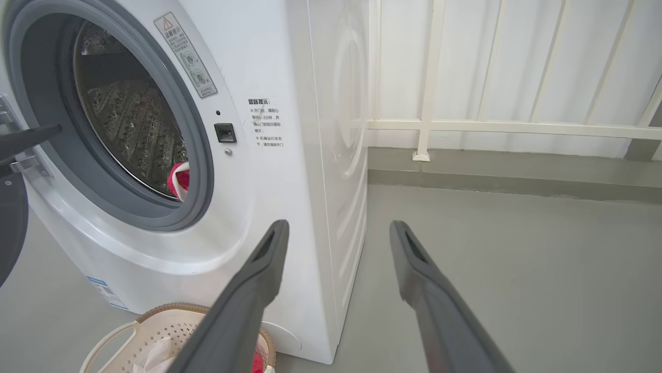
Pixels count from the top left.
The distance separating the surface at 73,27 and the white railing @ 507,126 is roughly 1.313 m.
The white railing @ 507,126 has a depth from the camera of 1.036 m.
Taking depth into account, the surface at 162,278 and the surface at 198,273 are 0.105 m apart.
